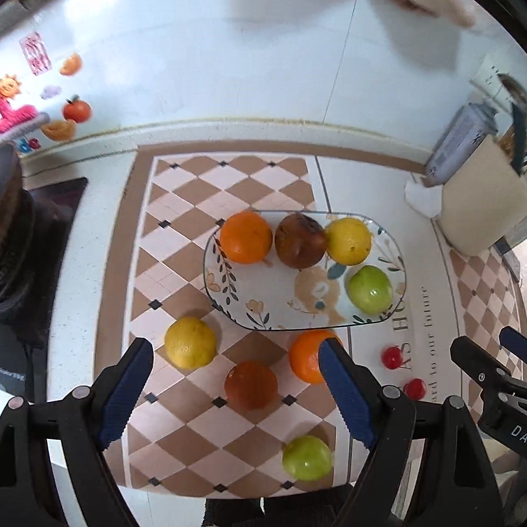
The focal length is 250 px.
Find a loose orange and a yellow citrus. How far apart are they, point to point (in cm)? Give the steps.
Loose orange: at (309, 356), depth ≈ 24.4 cm
Yellow citrus: at (190, 342), depth ≈ 24.7 cm
Gap in the image plane ≈ 12.3 cm
Depth gap = 24.7 - 24.4 = 0.3 cm
Total distance = √(gap in the image plane² + depth gap²) = √(12.3² + 0.3²) = 12.3 cm
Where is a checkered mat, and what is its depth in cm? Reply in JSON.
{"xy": [192, 190], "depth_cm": 38.0}
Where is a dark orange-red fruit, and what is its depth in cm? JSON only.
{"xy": [251, 383], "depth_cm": 23.5}
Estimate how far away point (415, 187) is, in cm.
37.8
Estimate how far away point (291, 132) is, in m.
0.400
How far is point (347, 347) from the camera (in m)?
0.292
